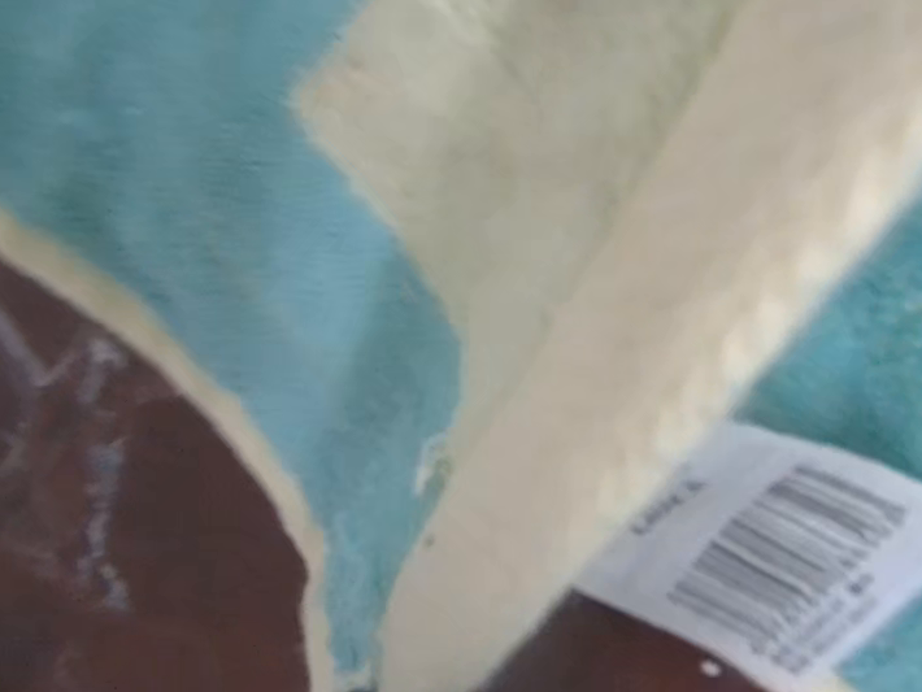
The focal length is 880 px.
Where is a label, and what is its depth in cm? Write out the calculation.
Location: (783, 545)
Edge pixels: (727, 662), (841, 450)
Apparent span = sqrt((841 - 727)**2 + (662 - 450)**2) = 241 px
Real span ~ 2.8 cm
Depth = focal length * real span / apparent span = 880 * 2.8 / 241 = 10.2 cm
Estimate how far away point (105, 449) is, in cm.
14.8
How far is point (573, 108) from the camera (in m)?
0.10
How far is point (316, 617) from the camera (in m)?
0.13
